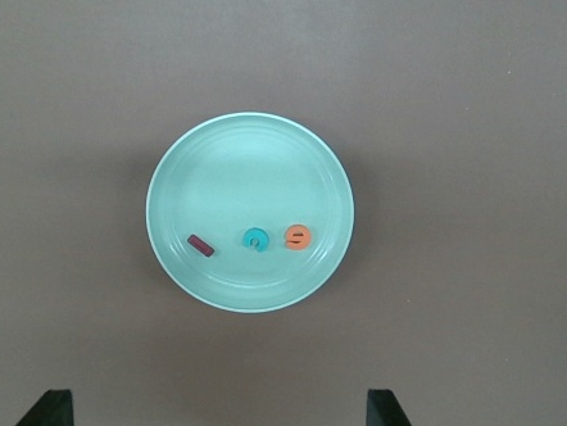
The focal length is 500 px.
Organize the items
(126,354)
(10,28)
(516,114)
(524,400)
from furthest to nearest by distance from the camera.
1. (524,400)
2. (126,354)
3. (516,114)
4. (10,28)

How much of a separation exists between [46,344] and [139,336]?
10.2cm

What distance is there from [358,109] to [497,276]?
9.03 inches

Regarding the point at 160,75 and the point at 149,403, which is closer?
the point at 160,75

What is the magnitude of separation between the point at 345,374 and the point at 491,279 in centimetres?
18.5

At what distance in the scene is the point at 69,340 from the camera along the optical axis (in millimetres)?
522

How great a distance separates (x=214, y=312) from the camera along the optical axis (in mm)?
523

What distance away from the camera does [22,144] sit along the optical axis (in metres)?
0.465

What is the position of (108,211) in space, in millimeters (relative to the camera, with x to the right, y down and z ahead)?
(-176, -2, 488)

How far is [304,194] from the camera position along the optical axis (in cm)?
49.0

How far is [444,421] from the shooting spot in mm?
574

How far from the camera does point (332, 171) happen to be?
0.470 meters

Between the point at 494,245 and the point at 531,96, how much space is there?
15.0 cm

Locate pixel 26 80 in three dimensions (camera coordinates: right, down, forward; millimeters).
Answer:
(-242, -125, 450)

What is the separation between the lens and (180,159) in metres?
0.463

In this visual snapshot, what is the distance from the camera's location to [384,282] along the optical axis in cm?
52.5

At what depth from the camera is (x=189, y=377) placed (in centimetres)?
54.2

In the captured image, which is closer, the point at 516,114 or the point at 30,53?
the point at 30,53

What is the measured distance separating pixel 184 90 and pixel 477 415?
1.569 feet

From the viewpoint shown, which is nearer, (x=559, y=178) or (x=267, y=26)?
(x=267, y=26)

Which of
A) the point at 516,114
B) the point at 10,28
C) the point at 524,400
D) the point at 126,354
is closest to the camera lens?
the point at 10,28

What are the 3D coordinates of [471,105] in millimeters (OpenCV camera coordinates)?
(178, -102, 482)

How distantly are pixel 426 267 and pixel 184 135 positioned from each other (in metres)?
0.280
